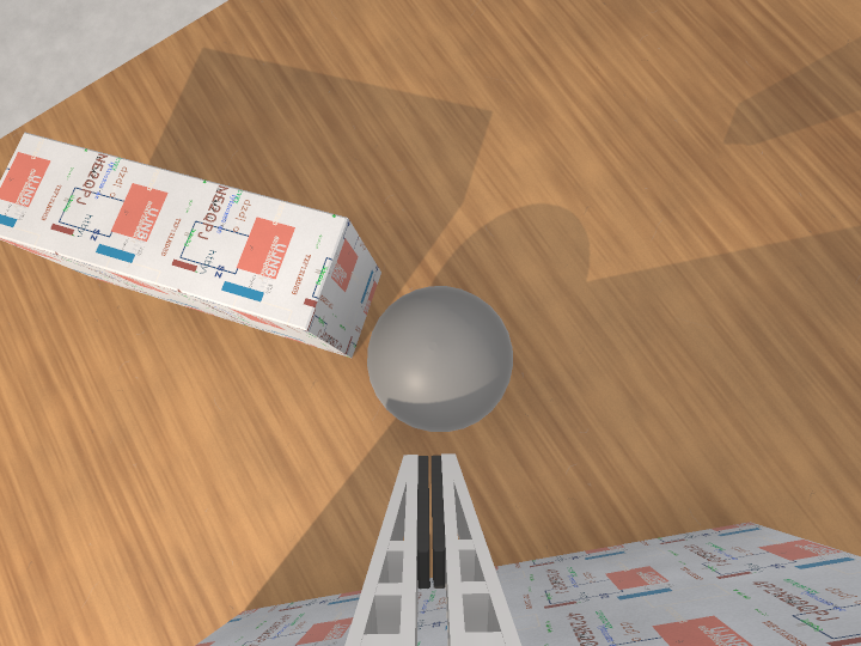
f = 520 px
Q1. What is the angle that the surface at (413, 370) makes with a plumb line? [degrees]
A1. 67

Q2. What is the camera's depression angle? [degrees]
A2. 76

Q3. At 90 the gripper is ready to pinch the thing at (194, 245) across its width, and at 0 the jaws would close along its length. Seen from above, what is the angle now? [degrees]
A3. 19

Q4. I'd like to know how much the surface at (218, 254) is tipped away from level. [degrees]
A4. 0

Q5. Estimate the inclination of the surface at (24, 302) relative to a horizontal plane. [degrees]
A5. 0

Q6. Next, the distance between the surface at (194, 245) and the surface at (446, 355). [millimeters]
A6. 115

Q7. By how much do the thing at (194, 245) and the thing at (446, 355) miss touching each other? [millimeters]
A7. 16

